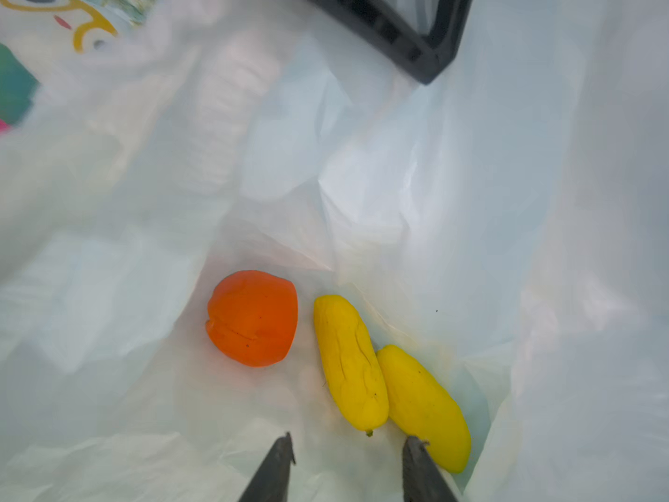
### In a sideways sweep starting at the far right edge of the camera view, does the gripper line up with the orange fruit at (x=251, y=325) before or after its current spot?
After.

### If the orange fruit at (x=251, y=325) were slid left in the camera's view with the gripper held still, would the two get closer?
No.

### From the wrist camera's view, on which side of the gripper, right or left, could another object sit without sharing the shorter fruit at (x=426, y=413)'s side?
Left.

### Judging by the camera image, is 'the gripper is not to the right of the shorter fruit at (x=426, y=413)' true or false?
True.

